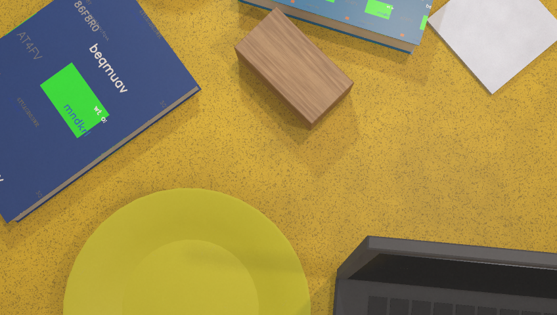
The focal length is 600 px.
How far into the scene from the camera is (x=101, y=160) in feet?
1.814

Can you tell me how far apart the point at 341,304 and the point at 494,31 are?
285mm

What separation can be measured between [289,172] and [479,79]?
7.59 inches

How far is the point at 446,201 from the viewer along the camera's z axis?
0.543 m

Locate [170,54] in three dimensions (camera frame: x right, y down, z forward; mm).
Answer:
(-97, -93, 540)

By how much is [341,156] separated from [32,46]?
29.8cm

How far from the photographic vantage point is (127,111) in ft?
1.758

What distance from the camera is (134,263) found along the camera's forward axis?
539 millimetres

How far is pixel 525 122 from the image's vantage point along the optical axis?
0.548 metres

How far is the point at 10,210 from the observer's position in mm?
530

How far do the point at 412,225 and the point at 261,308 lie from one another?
0.155 metres

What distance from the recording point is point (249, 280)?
537 mm

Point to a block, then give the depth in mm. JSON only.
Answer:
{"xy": [293, 68], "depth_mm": 515}

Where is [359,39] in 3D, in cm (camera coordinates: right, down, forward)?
(7.6, -11.0, 55.8)

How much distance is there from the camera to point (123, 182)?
1.810 feet
